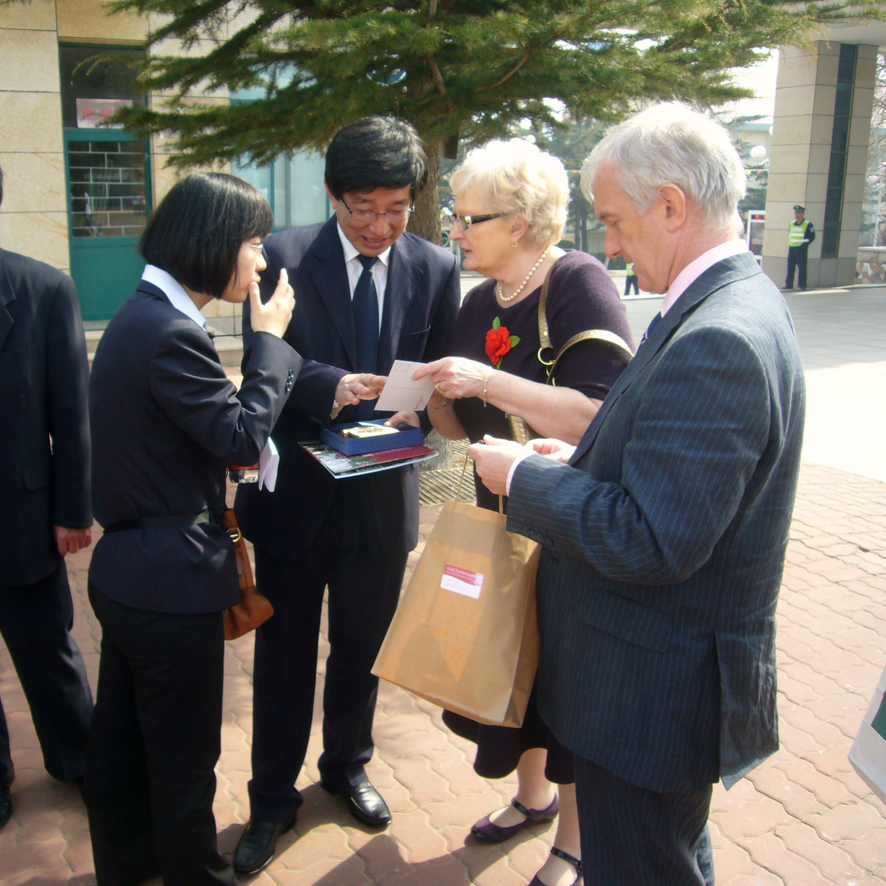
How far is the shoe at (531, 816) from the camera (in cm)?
242.7
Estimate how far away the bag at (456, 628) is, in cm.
153.5
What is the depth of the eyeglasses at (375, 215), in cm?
200.0
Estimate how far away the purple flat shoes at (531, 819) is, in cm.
242.7
